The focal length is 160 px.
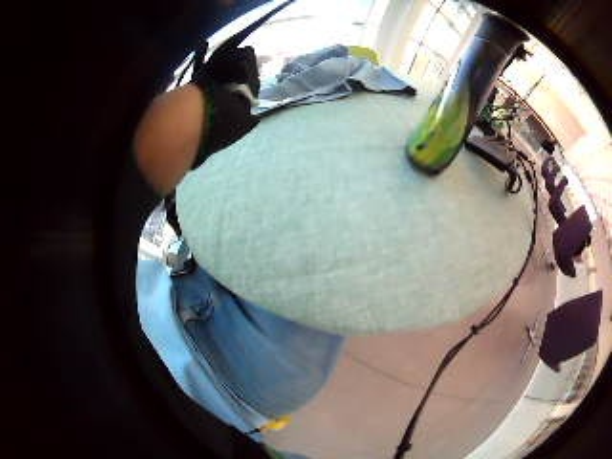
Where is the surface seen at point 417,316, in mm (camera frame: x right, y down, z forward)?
(50, 72, 114)

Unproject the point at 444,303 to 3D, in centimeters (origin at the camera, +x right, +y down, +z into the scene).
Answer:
(7.9, 6.6, 12.1)

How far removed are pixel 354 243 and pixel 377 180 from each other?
0.076 metres

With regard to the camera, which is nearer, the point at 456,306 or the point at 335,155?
the point at 456,306

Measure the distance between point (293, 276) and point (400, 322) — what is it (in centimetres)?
9.4

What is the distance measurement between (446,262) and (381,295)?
7.2 cm

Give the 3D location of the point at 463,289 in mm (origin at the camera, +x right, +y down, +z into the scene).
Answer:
(105, 59, 127)

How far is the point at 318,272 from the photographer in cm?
11.9

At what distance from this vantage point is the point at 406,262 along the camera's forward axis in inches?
5.15

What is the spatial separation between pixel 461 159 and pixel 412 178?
0.121 metres

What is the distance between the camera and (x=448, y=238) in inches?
5.73

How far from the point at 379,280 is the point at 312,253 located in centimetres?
5.9

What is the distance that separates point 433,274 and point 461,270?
3.8 cm

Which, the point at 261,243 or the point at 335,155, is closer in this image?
the point at 261,243

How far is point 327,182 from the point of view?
15.5 cm

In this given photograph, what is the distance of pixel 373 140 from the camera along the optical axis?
187 mm

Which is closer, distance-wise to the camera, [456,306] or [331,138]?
[456,306]

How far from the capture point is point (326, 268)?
0.397ft

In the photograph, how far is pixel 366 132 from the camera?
7.57 inches

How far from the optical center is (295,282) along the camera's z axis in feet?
0.374

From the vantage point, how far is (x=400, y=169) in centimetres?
17.4
